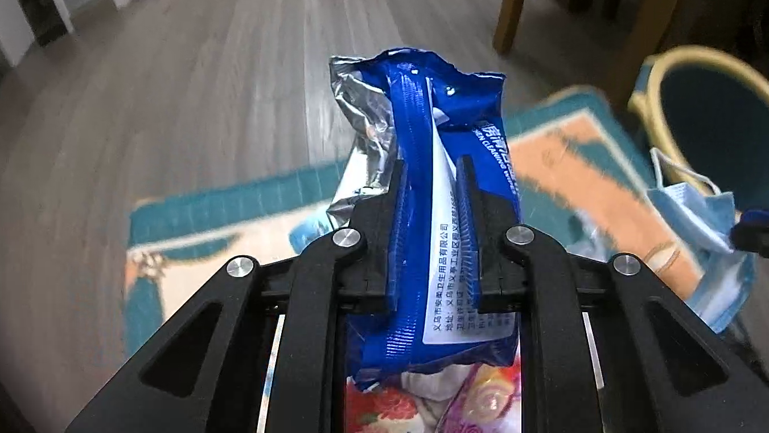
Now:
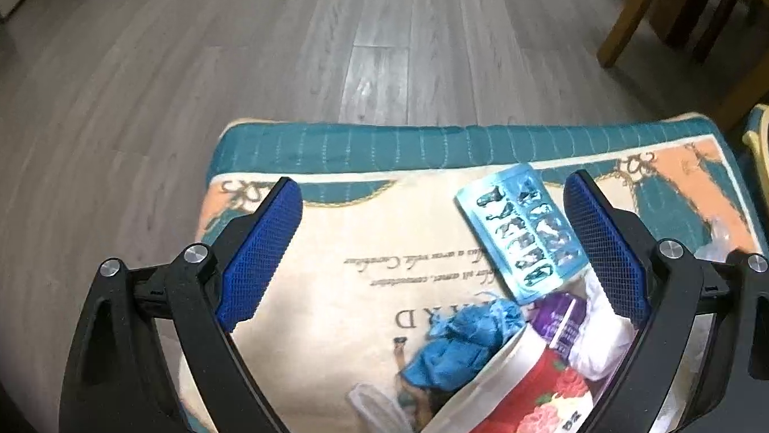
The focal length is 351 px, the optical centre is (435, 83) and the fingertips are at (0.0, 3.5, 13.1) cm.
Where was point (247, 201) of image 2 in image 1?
[148, 269]
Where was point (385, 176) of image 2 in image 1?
[235, 229]
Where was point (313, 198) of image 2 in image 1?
[189, 258]
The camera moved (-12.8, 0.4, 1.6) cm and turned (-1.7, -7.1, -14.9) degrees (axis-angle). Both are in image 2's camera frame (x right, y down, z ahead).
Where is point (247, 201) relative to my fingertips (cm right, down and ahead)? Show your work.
Match in image 1: (148, 269)
Lens distortion: too large to triangulate
Depth by eye ≈ 22.6 cm
Right of the camera ≈ -14.2 cm
Down from the camera ≈ 8.9 cm
Offset = (right, down, depth) − fingertips = (-14.2, 8.9, 22.6) − (0.0, 3.5, 13.1) = (-14.2, 5.4, 9.5) cm
Between the fingers? no
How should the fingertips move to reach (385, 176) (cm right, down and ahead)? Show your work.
Match in image 1: (235, 229)
Lens distortion: too large to triangulate
Depth by eye ≈ 25.5 cm
Right of the camera ≈ -3.8 cm
Down from the camera ≈ 6.9 cm
Offset = (right, down, depth) − fingertips = (-3.8, 6.9, 25.5) − (0.0, 3.5, 13.1) = (-3.8, 3.4, 12.4) cm
Between the fingers? no
